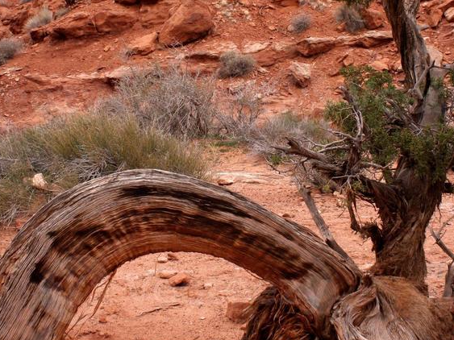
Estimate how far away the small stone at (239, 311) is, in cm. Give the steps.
Endpoints: (226, 312), (250, 312)
Actual span ~ 15.0 cm
Apparent span = 250 - 226 = 24 px
Focal length ~ 660 px
Depth = focal length * actual span / apparent span = 660 * 15.0 / 24 = 412.5 cm
